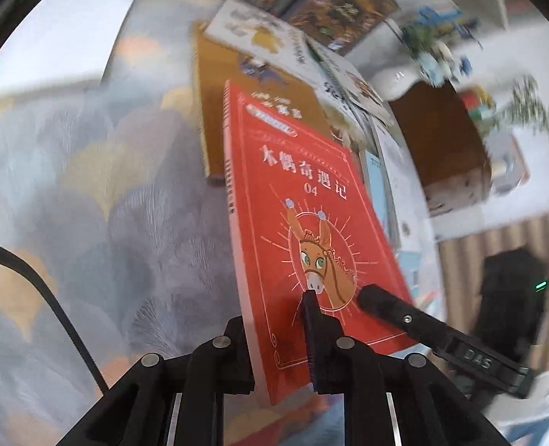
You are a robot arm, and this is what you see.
Prompt: Let me know the depth of the point at (261, 51). Measure in metres.
Response: 0.241

Prompt: Tell me the distance from the camera to the point at (311, 163). Measure in metres.
Response: 0.191

Prompt: Where along the depth axis is the point at (345, 90), counting from the camera? Measure in metres.
Response: 0.324

Prompt: Between the point at (452, 318) and the point at (345, 90), what's the distance? Measure in metres.
Response: 2.098

Prompt: Is the point at (183, 379) less than 0.088 m from the camera?
Response: Yes.

Prompt: Tell me if the point at (230, 95) is beyond 0.07 m from the camera.
Response: Yes.

Prompt: So how far away from us is the point at (333, 59) in this picture? Measure in metres.
Response: 0.398

